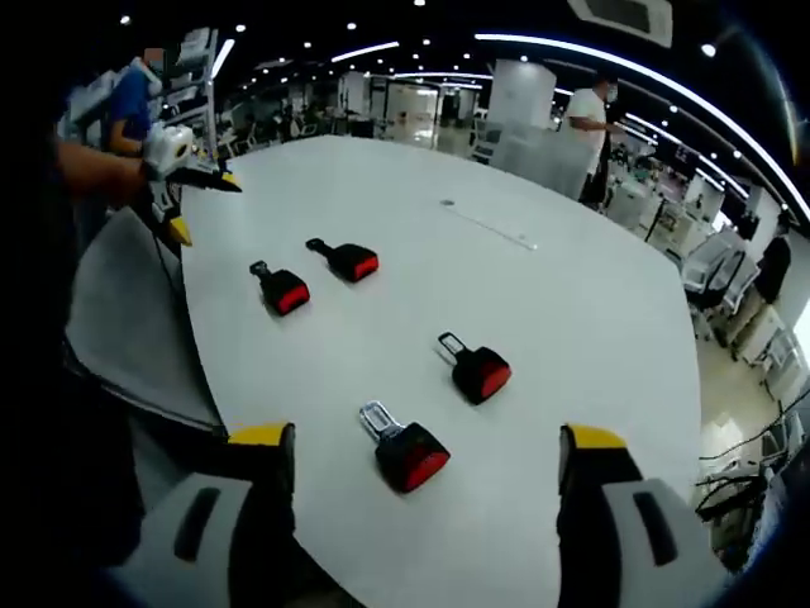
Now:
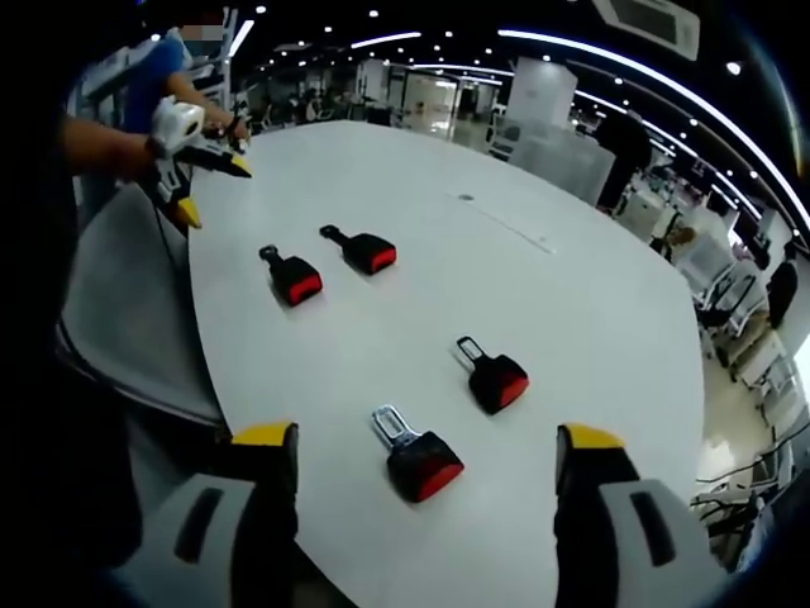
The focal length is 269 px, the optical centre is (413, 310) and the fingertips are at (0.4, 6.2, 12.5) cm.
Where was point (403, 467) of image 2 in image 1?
[391, 458]
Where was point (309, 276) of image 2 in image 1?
[297, 287]
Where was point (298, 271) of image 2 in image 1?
[286, 283]
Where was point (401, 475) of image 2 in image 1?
[390, 466]
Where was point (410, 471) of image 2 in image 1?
[398, 462]
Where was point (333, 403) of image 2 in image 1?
[323, 402]
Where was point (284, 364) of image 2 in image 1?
[276, 369]
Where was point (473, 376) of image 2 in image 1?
[456, 370]
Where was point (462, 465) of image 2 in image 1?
[448, 454]
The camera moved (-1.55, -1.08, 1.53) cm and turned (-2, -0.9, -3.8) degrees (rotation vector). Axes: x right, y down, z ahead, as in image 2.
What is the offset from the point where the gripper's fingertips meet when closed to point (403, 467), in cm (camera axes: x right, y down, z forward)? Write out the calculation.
Same point in image 1: (391, 458)
Lens distortion: too large to triangulate
Depth by eye ≈ 18.0 cm
Right of the camera ≈ -0.8 cm
Down from the camera ≈ 12.0 cm
Offset = (right, down, depth) - fingertips = (-0.8, 12.0, 18.0) - (0.4, 6.2, 12.5) = (-1.2, 5.8, 5.5) cm
Between the fingers? no
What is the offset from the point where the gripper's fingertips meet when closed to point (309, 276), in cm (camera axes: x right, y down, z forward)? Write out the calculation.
Same point in image 1: (297, 287)
Lens distortion: small
Without the rotation = (297, 287) rotated by (2, 0.9, 3.8) degrees = (304, 270)
Parallax in y = 270 - 276 = -6 px, too small to triangulate
Depth by eye ≈ 30.3 cm
Right of the camera ≈ -12.5 cm
Down from the camera ≈ -4.0 cm
Offset = (right, down, depth) - fingertips = (-12.5, -4.0, 30.3) - (0.4, 6.2, 12.5) = (-12.9, -10.2, 17.8) cm
Between the fingers? no
